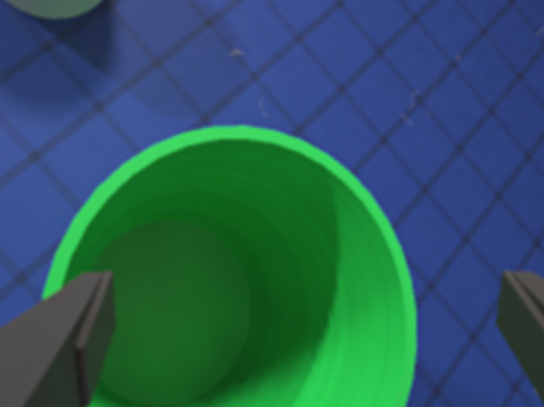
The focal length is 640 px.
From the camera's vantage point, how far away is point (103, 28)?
0.724ft

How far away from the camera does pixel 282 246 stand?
20.4 centimetres

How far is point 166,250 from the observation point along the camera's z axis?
21.8cm

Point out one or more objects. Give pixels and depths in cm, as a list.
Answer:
- cup (240, 338): 22.5 cm

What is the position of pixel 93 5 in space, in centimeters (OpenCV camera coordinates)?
(-6.4, -7.0, 21.8)

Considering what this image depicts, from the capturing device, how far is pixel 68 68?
21.4 centimetres

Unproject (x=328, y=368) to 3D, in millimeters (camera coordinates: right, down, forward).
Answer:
(15, 45, 188)

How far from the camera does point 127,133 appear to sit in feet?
0.723

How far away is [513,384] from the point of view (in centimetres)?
27.4

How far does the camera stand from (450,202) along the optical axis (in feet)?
0.895

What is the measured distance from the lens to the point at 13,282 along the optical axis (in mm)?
201
